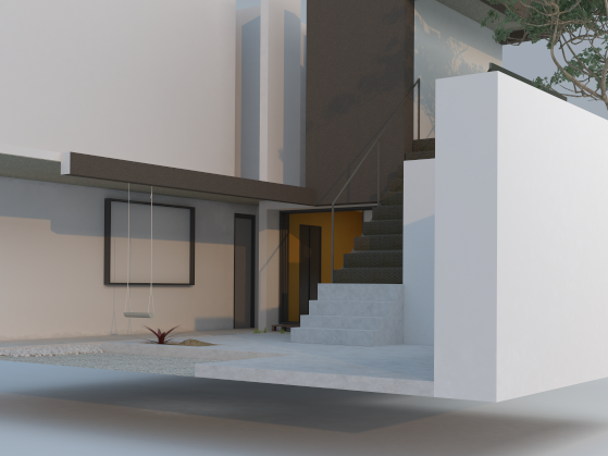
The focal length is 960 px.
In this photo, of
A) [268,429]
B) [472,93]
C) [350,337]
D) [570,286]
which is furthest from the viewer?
[350,337]

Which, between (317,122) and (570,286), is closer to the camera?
(570,286)

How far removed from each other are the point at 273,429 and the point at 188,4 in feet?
28.2

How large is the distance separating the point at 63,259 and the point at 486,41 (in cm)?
829

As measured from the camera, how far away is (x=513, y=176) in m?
7.22

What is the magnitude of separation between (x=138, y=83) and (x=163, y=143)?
1.03 m

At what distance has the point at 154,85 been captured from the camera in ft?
49.7

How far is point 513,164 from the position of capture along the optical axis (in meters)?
7.22

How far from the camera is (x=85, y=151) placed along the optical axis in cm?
1386

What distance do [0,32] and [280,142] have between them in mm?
5399

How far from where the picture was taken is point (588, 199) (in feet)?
28.3

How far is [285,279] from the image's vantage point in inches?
647

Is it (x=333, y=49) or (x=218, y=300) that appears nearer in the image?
(x=333, y=49)

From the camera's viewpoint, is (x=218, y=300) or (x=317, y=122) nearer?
(x=317, y=122)

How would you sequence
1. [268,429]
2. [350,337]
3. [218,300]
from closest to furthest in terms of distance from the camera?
1. [268,429]
2. [350,337]
3. [218,300]

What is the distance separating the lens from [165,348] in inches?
426

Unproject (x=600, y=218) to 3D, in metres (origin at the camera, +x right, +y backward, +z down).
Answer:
(2.67, -8.89, -0.08)

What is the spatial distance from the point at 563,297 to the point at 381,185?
671 cm

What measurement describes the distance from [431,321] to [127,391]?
14.0 feet

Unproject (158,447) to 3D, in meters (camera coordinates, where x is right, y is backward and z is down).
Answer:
(-1.30, -8.43, 1.96)

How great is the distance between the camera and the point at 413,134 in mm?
14678

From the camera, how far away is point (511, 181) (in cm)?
718

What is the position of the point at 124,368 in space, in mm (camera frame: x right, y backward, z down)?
(-1740, -9176, 1360)
